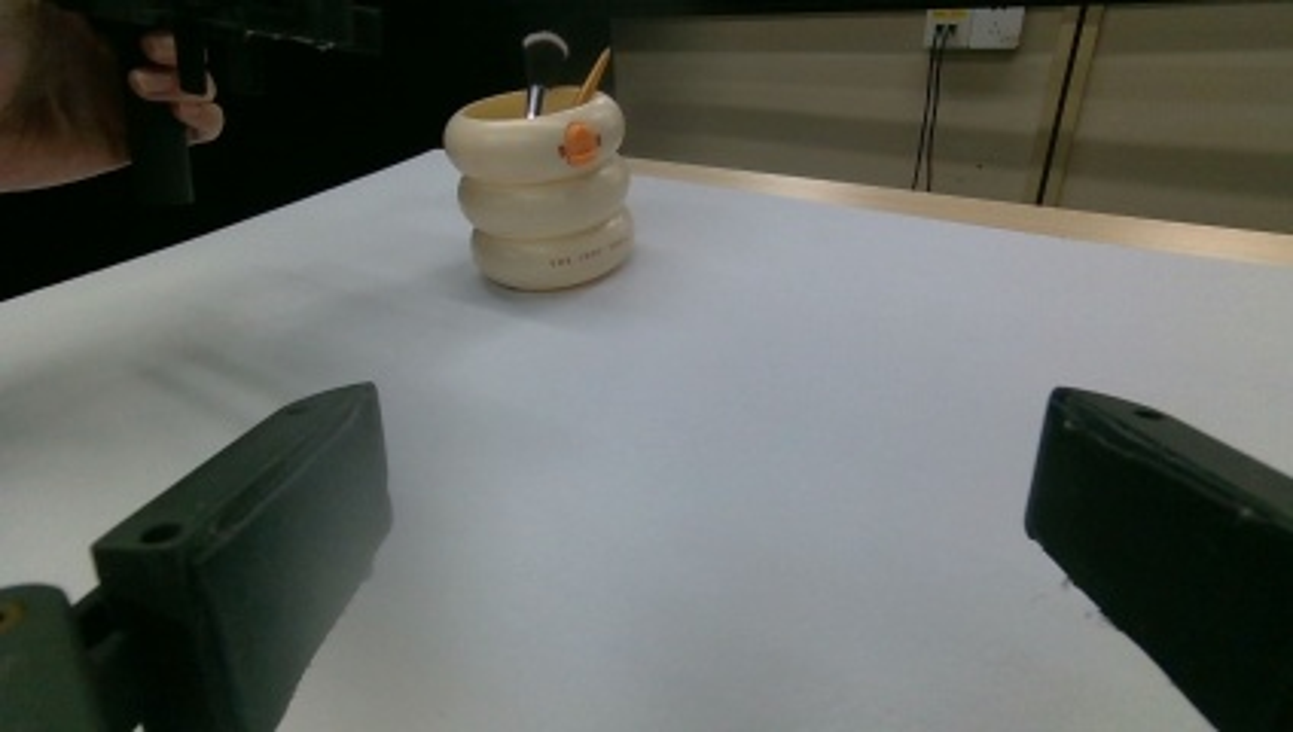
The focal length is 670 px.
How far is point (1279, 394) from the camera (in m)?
0.252
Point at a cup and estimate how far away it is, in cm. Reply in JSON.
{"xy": [541, 166], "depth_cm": 34.5}
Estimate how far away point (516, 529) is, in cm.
23.6
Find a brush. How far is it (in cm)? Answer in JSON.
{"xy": [544, 47], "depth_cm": 39.3}
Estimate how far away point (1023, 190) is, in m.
1.378
